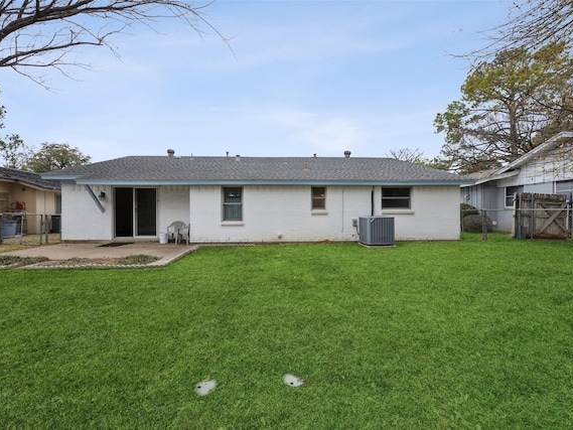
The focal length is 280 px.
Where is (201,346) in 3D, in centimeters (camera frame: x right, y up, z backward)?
(-90, -141, -301)

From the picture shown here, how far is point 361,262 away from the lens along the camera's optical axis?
7324 millimetres

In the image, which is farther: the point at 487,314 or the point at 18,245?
the point at 18,245

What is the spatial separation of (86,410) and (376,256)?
7.34 metres

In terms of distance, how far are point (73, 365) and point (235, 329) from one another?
1588 mm

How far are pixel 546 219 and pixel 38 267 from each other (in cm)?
1759

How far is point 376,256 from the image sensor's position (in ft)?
26.8

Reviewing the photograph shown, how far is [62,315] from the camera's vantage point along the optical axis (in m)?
3.86

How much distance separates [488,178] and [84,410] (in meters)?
19.3

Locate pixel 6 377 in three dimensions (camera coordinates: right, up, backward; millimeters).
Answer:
(-2458, -1423, -2478)

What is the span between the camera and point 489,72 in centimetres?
432

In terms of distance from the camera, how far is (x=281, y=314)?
389 centimetres

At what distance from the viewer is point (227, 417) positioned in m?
2.00

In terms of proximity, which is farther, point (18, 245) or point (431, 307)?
point (18, 245)

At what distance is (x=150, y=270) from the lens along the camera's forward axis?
21.1 ft

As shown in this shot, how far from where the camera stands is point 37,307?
4.16 meters

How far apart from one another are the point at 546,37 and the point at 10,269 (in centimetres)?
1060

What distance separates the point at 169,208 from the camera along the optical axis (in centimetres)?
1156

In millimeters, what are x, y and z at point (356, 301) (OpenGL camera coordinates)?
(1096, -1345, -4397)

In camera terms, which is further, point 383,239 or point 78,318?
point 383,239

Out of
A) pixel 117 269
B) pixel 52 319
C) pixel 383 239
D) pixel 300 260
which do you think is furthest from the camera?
pixel 383 239

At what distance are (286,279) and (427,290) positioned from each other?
2583mm

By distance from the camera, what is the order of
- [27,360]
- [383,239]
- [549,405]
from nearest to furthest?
[549,405] < [27,360] < [383,239]
